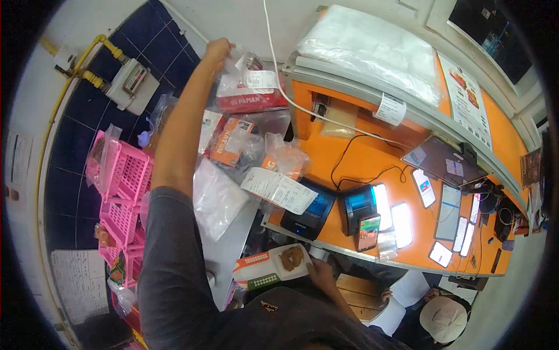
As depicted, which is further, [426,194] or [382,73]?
[426,194]

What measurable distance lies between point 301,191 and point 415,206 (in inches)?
18.61

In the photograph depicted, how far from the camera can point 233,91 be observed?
490mm

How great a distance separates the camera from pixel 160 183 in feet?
0.737

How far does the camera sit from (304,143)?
0.648 metres

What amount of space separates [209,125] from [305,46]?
480 mm

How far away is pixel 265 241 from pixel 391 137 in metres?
0.923

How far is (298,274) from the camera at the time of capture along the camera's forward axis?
52.5cm

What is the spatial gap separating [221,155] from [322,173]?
35.9 cm

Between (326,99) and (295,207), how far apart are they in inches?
16.00

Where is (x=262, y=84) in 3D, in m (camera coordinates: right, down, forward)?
(-0.054, -0.267, 0.488)

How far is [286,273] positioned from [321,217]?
0.229 meters

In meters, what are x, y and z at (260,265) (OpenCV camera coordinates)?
(-0.060, 0.279, 0.496)

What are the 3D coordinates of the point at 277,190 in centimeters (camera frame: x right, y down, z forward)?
(-0.8, 4.6, 49.2)

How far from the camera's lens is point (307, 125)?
1.793ft

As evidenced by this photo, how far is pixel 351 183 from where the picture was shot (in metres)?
0.597

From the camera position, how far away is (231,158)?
585mm

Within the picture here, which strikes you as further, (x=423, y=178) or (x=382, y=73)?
(x=423, y=178)

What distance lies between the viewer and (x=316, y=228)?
518 millimetres

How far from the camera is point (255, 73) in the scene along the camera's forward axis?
49.9 centimetres
